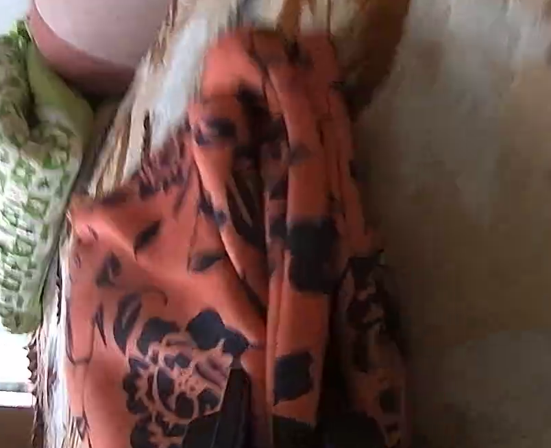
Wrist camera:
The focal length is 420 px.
If you stretched a string from the spot at pixel (7, 169) straight to the spot at pixel (53, 359), how long would it be? Measure in inches. No need to be exact.
Answer: In the real scene, the spot at pixel (7, 169) and the spot at pixel (53, 359) are separated by 13 inches, point to point.
Check whether the distance from the camera to the spot at pixel (426, 439) exceeds 3.2 inches.
Answer: Yes.
Which object has the greater depth, the spot at pixel (540, 131) or the spot at pixel (53, 359)?
Answer: Checking the spot at pixel (540, 131) against the spot at pixel (53, 359), the farther from the camera turns out to be the spot at pixel (53, 359).
